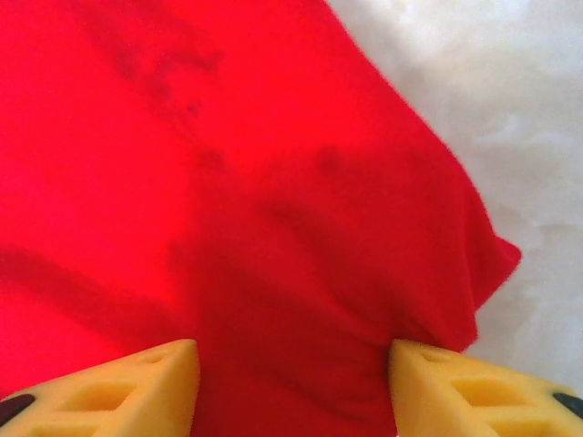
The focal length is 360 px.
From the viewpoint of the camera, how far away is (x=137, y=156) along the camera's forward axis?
0.11 metres

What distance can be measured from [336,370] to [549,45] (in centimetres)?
10.8

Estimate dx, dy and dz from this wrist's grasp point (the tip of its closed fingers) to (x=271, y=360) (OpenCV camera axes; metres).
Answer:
(-0.006, 0.004, 0.007)

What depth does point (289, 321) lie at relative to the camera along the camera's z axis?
9.9cm

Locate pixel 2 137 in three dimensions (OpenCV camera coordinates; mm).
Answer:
(-93, -27, 114)

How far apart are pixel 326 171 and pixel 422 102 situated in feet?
0.12

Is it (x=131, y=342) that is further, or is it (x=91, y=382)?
(x=131, y=342)

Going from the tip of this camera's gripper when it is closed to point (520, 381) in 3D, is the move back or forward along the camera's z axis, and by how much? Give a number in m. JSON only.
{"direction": "back", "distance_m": 0.025}

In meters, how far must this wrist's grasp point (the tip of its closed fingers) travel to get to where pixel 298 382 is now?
0.01

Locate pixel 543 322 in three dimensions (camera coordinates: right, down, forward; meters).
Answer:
(0.069, 0.028, 0.097)

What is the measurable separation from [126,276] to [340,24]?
9.8cm

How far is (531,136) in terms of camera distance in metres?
0.10

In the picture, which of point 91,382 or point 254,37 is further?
point 254,37

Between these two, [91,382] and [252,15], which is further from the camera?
[252,15]

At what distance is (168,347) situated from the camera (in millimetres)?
84

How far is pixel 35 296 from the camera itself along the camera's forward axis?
0.362 feet

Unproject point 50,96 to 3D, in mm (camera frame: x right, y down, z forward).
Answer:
(-77, -40, 114)

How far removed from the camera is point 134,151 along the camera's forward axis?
11.1 centimetres

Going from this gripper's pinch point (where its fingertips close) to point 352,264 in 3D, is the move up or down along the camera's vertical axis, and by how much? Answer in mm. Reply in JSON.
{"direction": "up", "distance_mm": 24}

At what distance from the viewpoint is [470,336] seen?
93 mm

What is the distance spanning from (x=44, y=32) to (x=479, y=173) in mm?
141

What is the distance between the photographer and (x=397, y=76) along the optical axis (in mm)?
107

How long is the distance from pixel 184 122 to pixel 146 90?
0.02 metres

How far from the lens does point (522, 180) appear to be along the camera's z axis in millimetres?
99

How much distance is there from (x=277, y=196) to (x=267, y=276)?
2.2 centimetres
